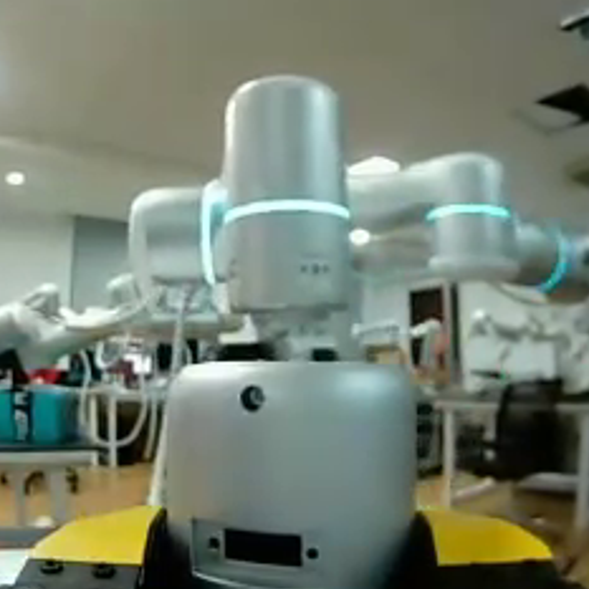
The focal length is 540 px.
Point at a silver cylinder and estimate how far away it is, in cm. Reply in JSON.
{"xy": [284, 238], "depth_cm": 38.6}
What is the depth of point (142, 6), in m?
2.245
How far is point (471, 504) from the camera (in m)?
3.206
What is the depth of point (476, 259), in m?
0.729
